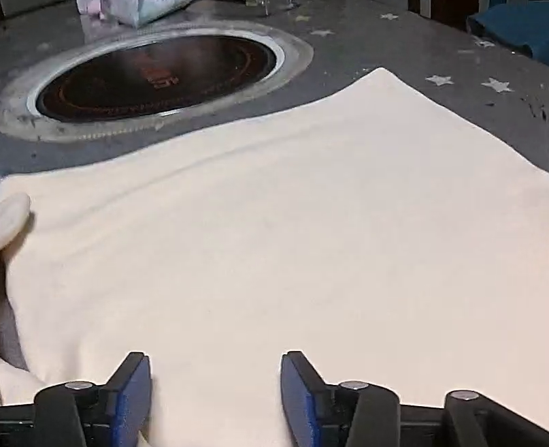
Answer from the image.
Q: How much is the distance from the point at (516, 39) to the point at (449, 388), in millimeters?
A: My estimate is 1181 mm.
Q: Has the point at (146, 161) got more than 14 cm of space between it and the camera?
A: Yes
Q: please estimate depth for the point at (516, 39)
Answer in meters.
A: 1.081 m from the camera.
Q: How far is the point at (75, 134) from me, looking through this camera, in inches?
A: The camera is 14.0 in from the point at (75, 134).
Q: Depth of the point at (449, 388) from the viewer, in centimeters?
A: It's roughly 15.9 cm from the lens.
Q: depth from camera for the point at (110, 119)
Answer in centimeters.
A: Looks like 37.8 cm.
